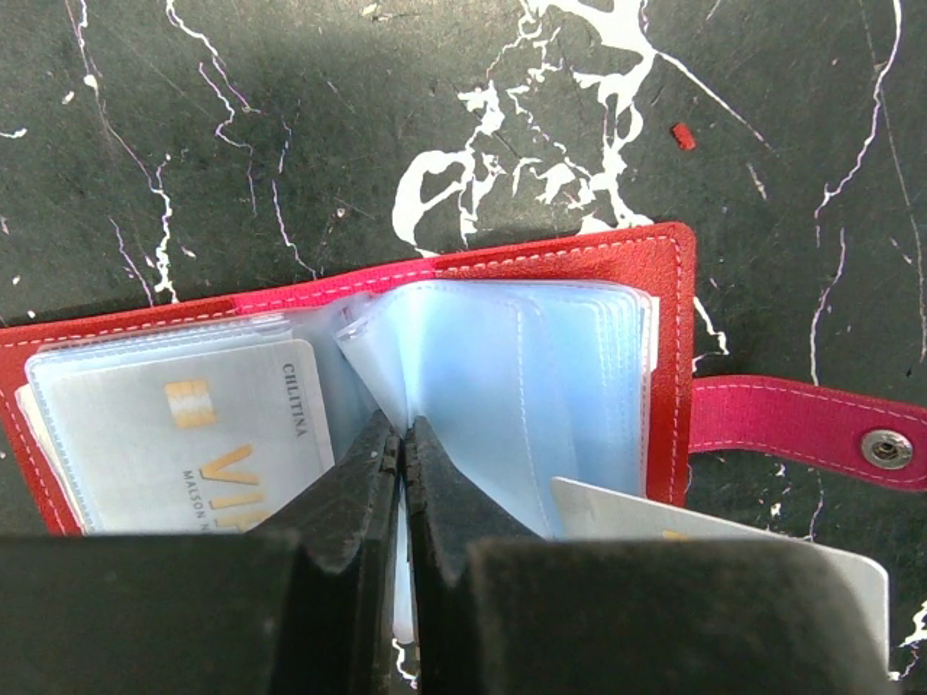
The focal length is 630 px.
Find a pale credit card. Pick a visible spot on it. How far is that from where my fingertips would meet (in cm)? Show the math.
Where the fingertips would meet: at (400, 428), depth ≈ 14.9 cm
Pale credit card: at (189, 440), depth ≈ 14.0 cm
Ahead = object depth - fingertip depth = 14.0 - 14.9 = -0.9 cm
Right of the fingertips ≈ -4.7 cm
Down from the fingertips ≈ 0.2 cm
Total distance = sqrt(ahead^2 + right^2 + down^2) = sqrt((-0.9)^2 + (-4.7)^2 + 0.2^2) = 4.8 cm
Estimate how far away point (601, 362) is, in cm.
13.1
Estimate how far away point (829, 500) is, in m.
0.18
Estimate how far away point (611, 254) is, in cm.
14.0
